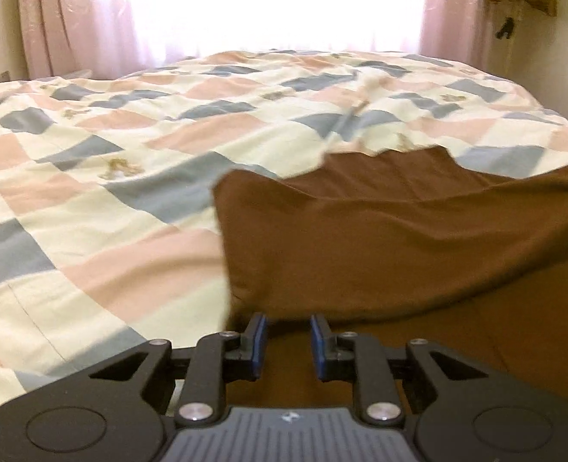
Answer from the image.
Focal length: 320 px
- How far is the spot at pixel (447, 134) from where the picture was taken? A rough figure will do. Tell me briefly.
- 0.47 metres or so.
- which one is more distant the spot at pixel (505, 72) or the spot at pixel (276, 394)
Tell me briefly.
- The spot at pixel (505, 72) is further.
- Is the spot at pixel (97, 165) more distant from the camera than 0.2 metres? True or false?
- true
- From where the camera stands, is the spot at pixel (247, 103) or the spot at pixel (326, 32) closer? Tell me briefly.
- It's the spot at pixel (247, 103).
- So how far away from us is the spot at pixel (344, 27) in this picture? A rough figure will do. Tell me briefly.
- 1.32 metres from the camera.
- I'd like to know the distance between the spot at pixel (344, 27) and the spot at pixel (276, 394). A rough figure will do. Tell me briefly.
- ~1.61 metres
